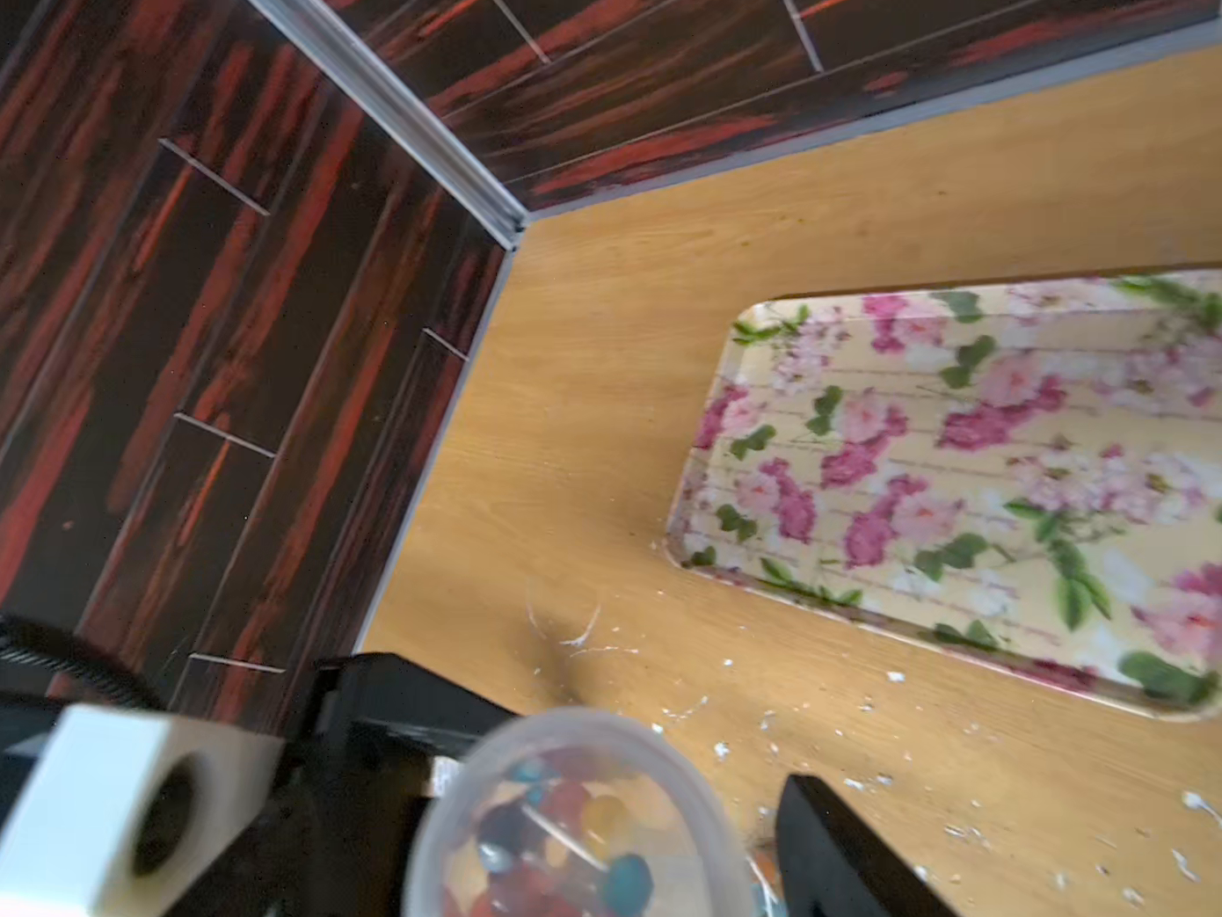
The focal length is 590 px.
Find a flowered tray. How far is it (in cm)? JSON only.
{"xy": [985, 469], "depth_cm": 34.3}
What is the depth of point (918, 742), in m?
0.324
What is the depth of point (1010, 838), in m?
0.287
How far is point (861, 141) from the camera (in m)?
0.484
